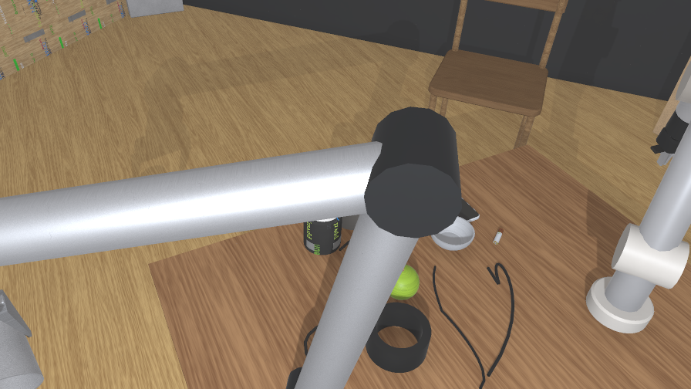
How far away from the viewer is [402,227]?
1.327ft

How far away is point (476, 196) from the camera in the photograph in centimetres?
119.2

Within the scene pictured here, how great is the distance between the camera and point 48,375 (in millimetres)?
1531

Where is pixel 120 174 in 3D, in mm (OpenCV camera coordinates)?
(-985, -90, 2268)

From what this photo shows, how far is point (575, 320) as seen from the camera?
0.934 meters

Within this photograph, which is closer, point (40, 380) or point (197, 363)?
point (40, 380)

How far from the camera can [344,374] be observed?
0.577 meters

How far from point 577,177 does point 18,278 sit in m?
2.325

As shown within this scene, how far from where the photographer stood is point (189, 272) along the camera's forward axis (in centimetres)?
98.0

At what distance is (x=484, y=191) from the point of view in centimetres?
120.9

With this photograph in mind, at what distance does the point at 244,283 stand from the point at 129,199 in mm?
587

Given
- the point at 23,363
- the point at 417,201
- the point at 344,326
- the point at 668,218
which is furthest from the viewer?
the point at 668,218

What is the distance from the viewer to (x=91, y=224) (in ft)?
1.314

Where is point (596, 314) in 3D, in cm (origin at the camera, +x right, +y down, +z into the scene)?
(45.1, 21.5, 93.0)

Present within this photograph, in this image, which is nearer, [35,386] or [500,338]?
[35,386]

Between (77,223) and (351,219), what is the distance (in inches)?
27.72

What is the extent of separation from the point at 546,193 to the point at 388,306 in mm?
554
